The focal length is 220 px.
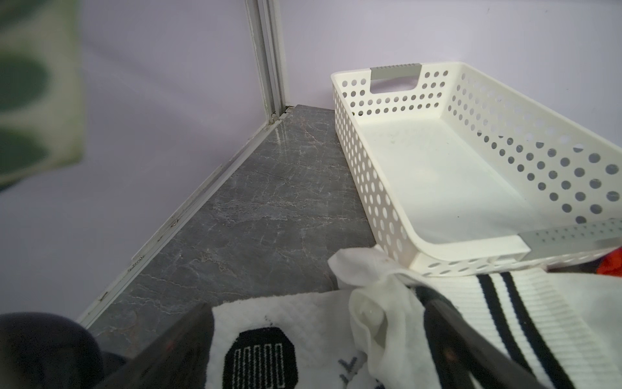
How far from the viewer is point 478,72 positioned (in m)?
0.307

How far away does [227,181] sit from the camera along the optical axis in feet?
0.997

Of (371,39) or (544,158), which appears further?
(371,39)

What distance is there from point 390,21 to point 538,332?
0.390 meters

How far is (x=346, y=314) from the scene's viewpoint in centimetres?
17.4

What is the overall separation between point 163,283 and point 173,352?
0.549 ft

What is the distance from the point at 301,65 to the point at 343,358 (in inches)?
17.55

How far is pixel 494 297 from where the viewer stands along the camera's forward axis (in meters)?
0.163

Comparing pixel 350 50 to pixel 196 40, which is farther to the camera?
pixel 350 50

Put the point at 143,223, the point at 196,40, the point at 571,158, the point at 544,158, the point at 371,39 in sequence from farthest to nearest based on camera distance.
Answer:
the point at 371,39 → the point at 196,40 → the point at 143,223 → the point at 544,158 → the point at 571,158

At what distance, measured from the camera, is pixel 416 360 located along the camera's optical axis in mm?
125

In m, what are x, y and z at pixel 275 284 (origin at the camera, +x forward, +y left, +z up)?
(0.201, 0.035, -0.080)

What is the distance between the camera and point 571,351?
139mm

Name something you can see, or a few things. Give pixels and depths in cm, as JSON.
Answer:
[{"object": "white basket", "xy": [380, 208], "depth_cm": 18.4}, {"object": "black-striped white sock", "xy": [538, 302], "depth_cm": 15.9}]

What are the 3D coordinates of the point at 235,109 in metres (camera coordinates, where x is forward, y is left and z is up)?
(0.405, 0.145, 0.143)

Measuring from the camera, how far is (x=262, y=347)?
155 millimetres

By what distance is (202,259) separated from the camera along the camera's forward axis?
224 millimetres

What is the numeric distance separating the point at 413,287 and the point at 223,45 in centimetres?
41.2
